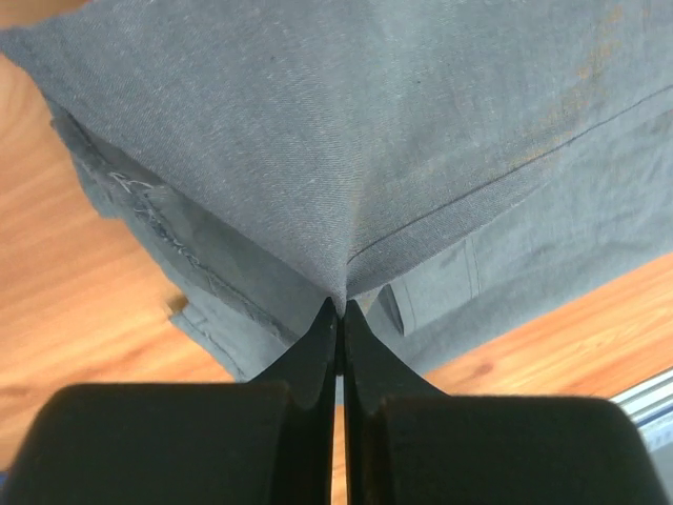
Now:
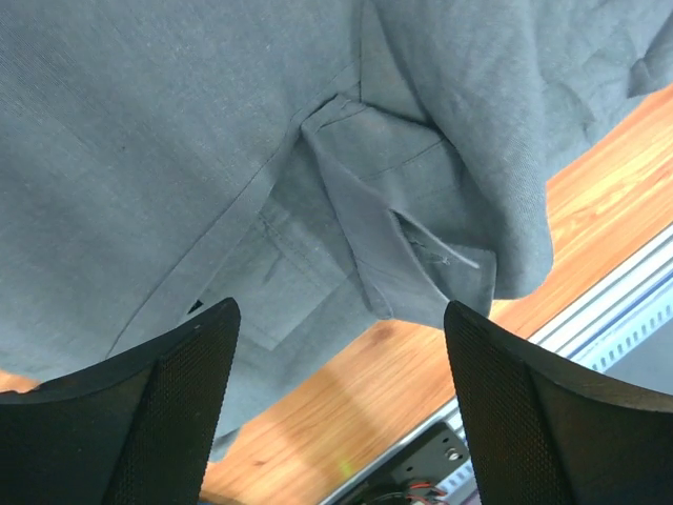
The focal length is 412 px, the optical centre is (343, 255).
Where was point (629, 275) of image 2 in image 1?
out of view
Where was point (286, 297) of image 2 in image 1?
[445, 288]
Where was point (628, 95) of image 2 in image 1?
out of view
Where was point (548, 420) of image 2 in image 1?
on the gripper
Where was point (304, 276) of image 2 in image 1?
[467, 272]
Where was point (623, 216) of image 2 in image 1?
out of view
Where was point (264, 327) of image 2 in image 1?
[416, 312]
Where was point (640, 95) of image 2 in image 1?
out of view
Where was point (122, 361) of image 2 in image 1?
on the gripper
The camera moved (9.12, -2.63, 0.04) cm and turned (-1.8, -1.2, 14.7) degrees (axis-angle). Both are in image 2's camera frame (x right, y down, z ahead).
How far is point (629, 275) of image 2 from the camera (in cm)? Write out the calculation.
In image 1: out of view, so can't triangulate
Estimated depth: about 36.5 cm
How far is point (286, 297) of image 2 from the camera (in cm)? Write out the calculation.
In image 1: (445, 288)
Lens distortion: small
Without the rotation = (445, 288) rotated by (1.8, 1.2, -14.7) degrees = (457, 247)
Parallax in x = 457 - 286 = 171 px
Pixels from centre = 457 - 343 = 114 px
Depth = (focal length * move right - pixels from centre * move ahead) / parallax = (412 * 9.12 - 114 * 0.04) / 171 = (3757.44 - 4.56) / 171 = 3752.88 / 171 = 21.9 cm
